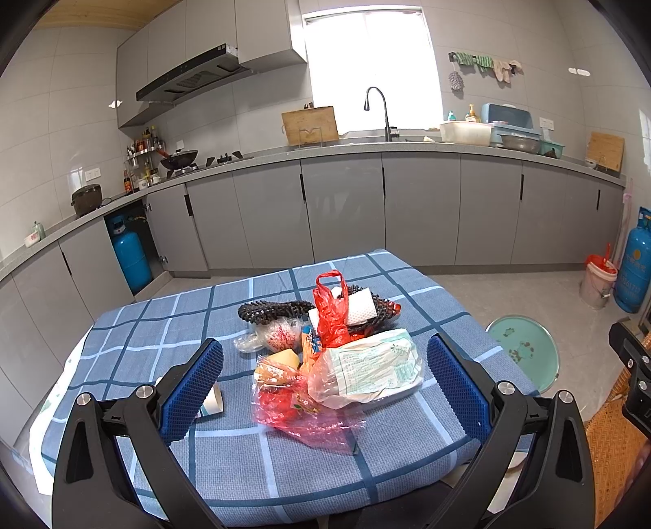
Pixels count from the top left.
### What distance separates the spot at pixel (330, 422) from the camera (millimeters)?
248mm.

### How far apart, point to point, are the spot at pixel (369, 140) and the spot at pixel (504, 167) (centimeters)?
90.4cm.

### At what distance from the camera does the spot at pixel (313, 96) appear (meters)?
1.518m.

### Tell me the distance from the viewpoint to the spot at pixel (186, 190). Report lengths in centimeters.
143.8cm.

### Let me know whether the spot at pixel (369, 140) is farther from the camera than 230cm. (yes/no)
No.

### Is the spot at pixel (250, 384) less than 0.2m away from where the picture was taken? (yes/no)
No.

